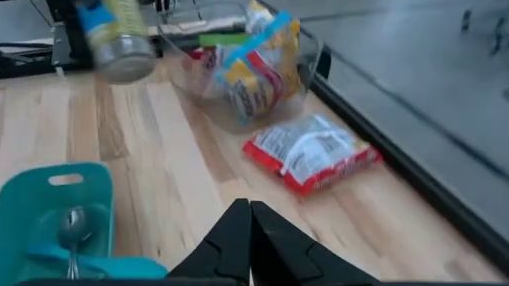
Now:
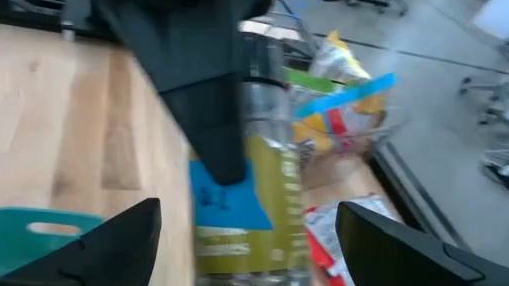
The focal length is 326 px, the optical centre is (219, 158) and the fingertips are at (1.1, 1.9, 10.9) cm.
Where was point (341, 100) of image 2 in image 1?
[254, 44]
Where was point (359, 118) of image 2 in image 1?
[272, 53]
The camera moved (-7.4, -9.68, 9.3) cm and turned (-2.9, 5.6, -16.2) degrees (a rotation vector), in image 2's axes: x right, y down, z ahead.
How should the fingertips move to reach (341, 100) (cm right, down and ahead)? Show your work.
In image 1: (254, 44)
Lens distortion: small
With the camera's turn undone = (254, 44) rotated by (2.9, -5.6, 16.2) degrees = (256, 37)
Parallax in x = 256 - 341 = -85 px
Pixels from centre = 256 - 219 = 37 px
Depth = (focal length × move right - pixels from centre × move ahead) / parallax = (326 × (-7.4) - 37 × 9.3) / (-85) = (-2412.4 - 344.1) / (-85) = -2756.5 / (-85) = 32.4 cm
Right of the camera = (x - centre x) × depth / focal length = (341 - 219) × 32.4 / 326 = 12.1 cm
Down from the camera = (y - centre y) × depth / focal length = (100 - 158) × 32.4 / 326 = -5.8 cm
From the fingertips = (right, down, depth) - fingertips = (12.1, -5.8, 32.4) - (1.1, 1.9, 10.9) = (11.0, -7.7, 21.5) cm
Is that point where the fingertips would close? no
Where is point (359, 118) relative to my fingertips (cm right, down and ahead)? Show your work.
In image 1: (272, 53)
Lens distortion: small
With the camera's turn undone = (272, 53) rotated by (2.9, -5.6, 16.2) degrees = (270, 51)
Parallax in x = 270 - 359 = -89 px
Pixels from centre = 270 - 219 = 51 px
Depth = (focal length × move right - pixels from centre × move ahead) / parallax = (326 × (-7.4) - 51 × 9.3) / (-89) = (-2412.4 - 474.3) / (-89) = -2886.7 / (-89) = 32.4 cm
Right of the camera = (x - centre x) × depth / focal length = (359 - 219) × 32.4 / 326 = 13.9 cm
Down from the camera = (y - centre y) × depth / focal length = (118 - 158) × 32.4 / 326 = -4.0 cm
From the fingertips = (right, down, depth) - fingertips = (13.9, -4.0, 32.4) - (1.1, 1.9, 10.9) = (12.8, -5.9, 21.5) cm
Is that point where the fingertips would close? no
